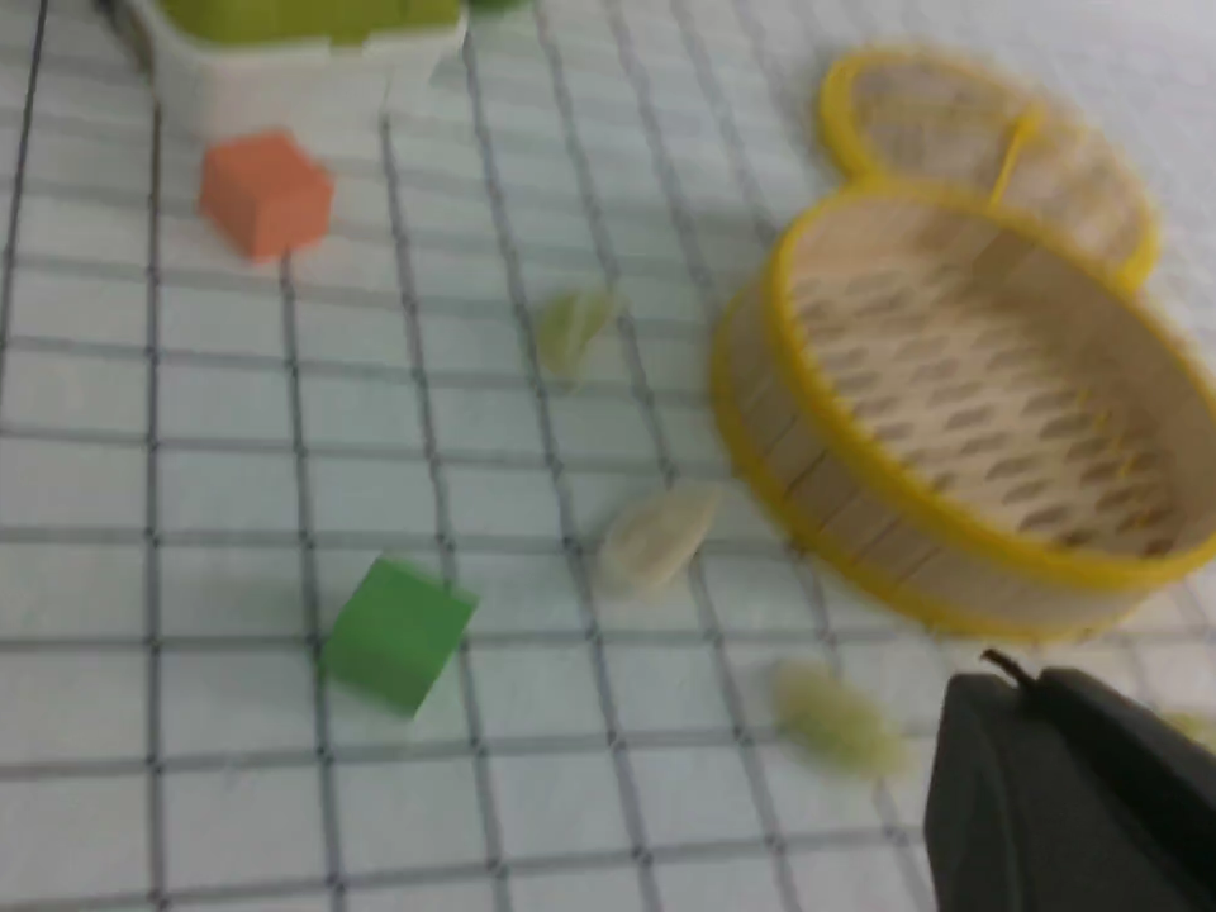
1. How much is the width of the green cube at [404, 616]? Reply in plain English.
Probably around 3.5 centimetres.
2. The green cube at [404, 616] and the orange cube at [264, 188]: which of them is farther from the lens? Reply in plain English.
The orange cube, I'd say.
